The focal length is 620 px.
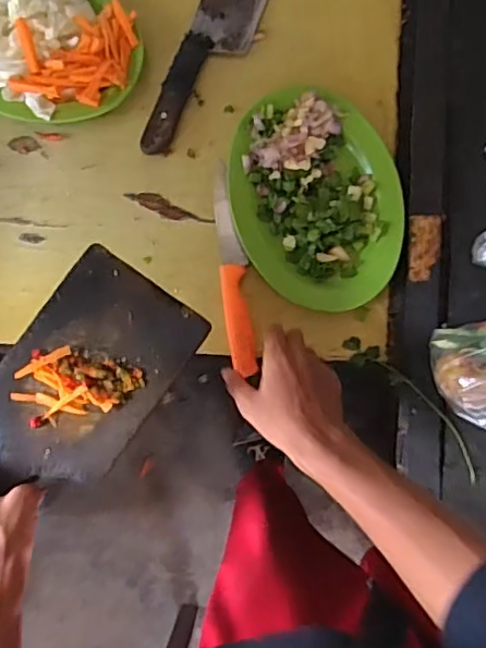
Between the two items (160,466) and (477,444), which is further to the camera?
(160,466)

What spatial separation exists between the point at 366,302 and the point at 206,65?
0.328 m

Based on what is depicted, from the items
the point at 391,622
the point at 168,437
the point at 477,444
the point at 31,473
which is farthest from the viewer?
the point at 168,437

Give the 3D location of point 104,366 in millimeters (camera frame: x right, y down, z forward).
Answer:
(-126, 38, 561)

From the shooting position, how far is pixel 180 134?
0.706 meters

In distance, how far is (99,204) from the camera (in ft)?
2.324

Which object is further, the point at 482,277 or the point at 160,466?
the point at 160,466

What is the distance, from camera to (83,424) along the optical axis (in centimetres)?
55.5

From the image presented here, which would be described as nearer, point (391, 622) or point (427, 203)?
point (391, 622)

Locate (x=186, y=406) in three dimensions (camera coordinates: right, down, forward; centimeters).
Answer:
(-13.3, 19.4, 147.2)

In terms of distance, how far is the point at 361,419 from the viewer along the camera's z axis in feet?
3.483

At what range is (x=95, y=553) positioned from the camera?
1.507 meters

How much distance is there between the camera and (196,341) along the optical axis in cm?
57.1

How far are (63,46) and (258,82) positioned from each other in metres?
0.226

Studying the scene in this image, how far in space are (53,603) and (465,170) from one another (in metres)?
1.404

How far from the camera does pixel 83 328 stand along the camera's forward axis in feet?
1.883

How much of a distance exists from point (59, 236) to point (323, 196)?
30.3 cm

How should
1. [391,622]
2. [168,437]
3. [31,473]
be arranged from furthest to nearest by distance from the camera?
[168,437]
[31,473]
[391,622]

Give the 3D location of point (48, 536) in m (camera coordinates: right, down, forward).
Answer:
(-0.478, 0.520, 1.525)

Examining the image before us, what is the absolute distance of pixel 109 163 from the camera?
709 millimetres

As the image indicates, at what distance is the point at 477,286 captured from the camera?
0.669 metres

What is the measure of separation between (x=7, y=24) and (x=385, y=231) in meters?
0.490

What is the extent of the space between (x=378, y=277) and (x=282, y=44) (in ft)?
0.966
